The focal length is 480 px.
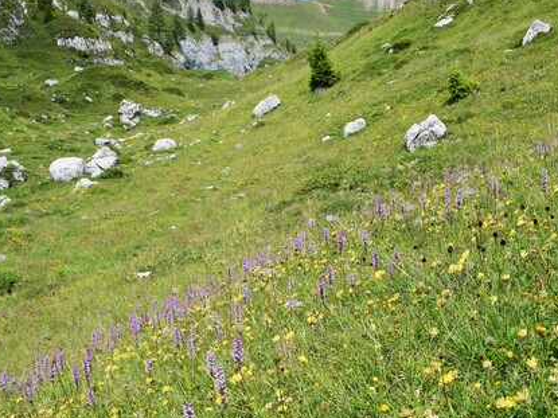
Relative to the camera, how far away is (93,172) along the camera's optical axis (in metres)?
34.4

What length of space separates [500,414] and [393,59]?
38325 mm

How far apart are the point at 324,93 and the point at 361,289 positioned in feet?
115

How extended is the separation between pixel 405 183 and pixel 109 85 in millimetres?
63780

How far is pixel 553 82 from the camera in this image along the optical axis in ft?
61.2

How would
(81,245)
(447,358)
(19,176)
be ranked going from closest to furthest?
(447,358) → (81,245) → (19,176)

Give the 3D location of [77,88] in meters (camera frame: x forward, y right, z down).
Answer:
(68.33, -25.16, -15.27)

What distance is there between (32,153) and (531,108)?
35.9 metres

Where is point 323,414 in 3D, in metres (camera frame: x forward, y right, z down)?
(3.78, 0.37, 1.68)

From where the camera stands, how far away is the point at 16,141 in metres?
43.2

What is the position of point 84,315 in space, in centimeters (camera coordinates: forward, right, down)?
(1266, -470, 267)

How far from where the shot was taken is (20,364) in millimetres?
10035

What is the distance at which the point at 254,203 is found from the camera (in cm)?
1971

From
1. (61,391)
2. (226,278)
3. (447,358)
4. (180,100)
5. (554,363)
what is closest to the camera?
(554,363)

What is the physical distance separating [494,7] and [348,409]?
42.0 metres

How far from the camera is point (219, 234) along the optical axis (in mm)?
16349

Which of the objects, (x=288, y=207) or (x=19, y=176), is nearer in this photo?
(x=288, y=207)

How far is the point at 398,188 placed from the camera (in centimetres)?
1437

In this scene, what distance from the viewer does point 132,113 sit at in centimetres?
6099

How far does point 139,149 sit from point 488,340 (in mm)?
41933

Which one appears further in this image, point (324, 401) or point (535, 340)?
point (324, 401)

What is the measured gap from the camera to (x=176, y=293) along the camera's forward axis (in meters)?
10.5

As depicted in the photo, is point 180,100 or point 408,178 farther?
point 180,100
